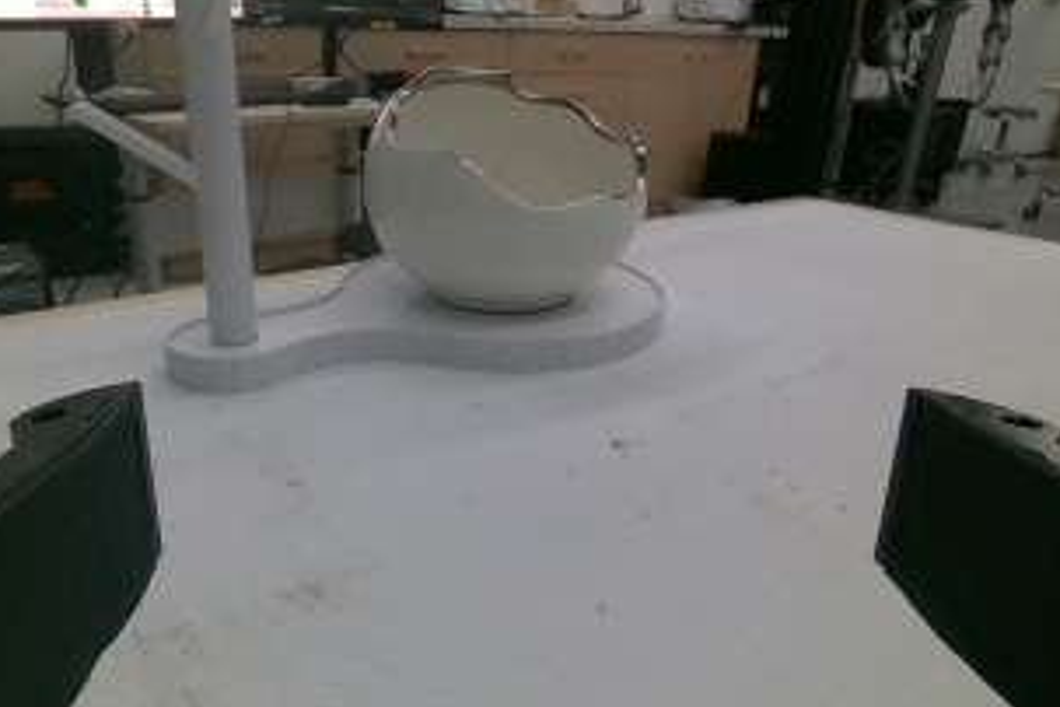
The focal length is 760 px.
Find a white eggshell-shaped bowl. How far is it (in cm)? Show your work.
Position in the image: (481, 194)
Edges: (373, 140), (621, 252)
Size in pixels = √((621 − 373)² + (252 − 140)²) = 272 px
Actual size ≈ 12.3 cm
Distance from the camera = focal length × actual size ÷ size in pixels = 760 × 12.3 ÷ 272 = 34.4 cm
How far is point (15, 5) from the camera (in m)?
1.410
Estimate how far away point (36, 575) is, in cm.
6.6
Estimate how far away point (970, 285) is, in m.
0.462
